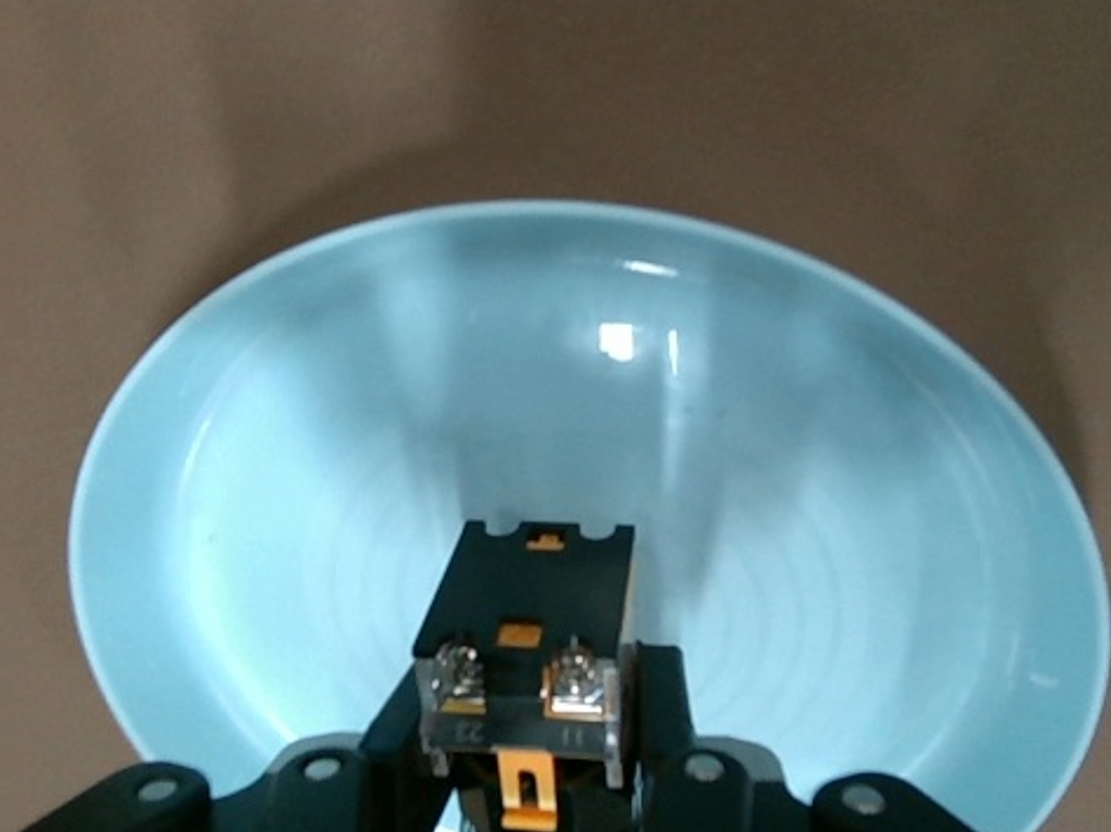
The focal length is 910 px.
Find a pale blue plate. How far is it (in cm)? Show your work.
Location: (867, 560)
Edge pixels: (82, 474), (1094, 549)
Apparent size = √((1094 − 82)² + (549 − 474)²) = 1015 px
True size ≈ 16.8 cm
Depth = focal length × true size ÷ apparent size = 910 × 16.8 ÷ 1015 = 15.1 cm
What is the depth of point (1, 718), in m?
0.22
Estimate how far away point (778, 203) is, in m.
0.14
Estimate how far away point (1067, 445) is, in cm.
15.6
